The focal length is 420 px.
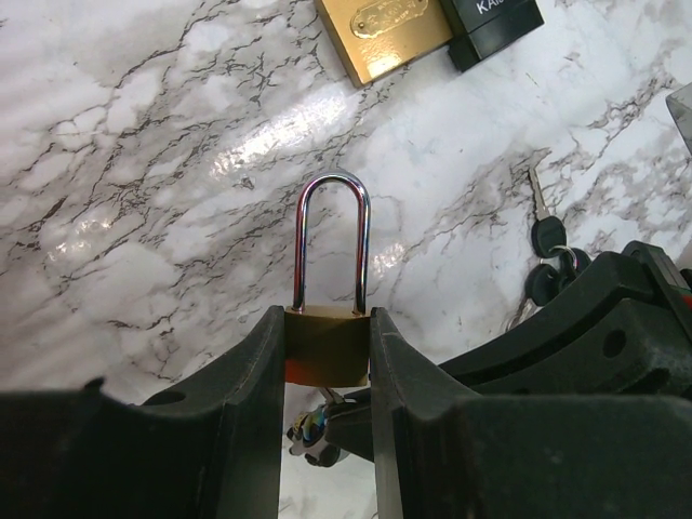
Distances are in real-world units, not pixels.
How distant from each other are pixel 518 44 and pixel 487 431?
1.000 ft

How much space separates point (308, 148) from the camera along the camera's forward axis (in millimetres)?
228

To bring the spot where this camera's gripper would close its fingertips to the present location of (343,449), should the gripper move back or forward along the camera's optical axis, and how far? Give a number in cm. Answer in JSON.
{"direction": "forward", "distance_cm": 2.4}

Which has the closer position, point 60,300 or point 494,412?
point 494,412

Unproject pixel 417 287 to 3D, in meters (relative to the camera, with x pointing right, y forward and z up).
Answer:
(0.042, 0.260, -0.014)

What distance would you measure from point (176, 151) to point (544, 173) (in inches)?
9.26

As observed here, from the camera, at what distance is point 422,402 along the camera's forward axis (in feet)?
0.23

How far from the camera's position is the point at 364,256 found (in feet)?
0.47

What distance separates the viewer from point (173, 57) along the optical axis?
19.9 cm

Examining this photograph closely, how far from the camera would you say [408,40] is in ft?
0.74

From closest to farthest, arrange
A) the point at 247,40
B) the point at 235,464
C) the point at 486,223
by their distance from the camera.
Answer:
the point at 235,464 → the point at 247,40 → the point at 486,223

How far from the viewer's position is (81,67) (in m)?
0.19

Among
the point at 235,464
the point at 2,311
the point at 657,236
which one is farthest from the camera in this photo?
the point at 657,236

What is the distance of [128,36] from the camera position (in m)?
0.19

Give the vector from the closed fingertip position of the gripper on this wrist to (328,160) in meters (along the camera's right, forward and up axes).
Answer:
(-0.005, 0.083, 0.076)

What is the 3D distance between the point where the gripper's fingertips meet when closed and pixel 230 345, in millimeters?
93

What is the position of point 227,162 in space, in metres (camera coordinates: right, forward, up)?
(-0.061, 0.212, 0.051)

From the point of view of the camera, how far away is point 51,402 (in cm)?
3.4

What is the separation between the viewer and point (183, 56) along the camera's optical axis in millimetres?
201

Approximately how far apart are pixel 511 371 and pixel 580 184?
0.22 m

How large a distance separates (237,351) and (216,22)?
0.18m

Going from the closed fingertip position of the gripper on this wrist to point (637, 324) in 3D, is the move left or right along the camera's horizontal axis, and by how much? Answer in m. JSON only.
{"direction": "right", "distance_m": 0.077}

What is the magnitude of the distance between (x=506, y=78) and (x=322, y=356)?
0.751 feet

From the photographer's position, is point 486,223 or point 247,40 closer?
point 247,40

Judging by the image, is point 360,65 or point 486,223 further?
point 486,223

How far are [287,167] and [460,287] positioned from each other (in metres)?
0.13

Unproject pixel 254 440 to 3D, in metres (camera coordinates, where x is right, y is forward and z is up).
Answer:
(-0.017, 0.077, -0.032)
